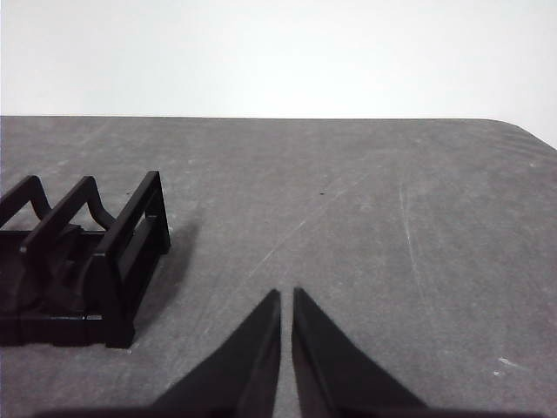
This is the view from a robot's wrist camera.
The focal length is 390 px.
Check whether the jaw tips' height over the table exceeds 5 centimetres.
Yes.
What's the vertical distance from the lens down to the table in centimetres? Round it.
The camera is at 22 centimetres.
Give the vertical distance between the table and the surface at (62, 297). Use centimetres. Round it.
It's 3 centimetres up.
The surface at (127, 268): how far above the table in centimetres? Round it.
It's 4 centimetres up.
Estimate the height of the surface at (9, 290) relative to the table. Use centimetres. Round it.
It's 3 centimetres up.
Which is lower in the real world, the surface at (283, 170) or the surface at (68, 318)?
The surface at (283, 170) is lower.
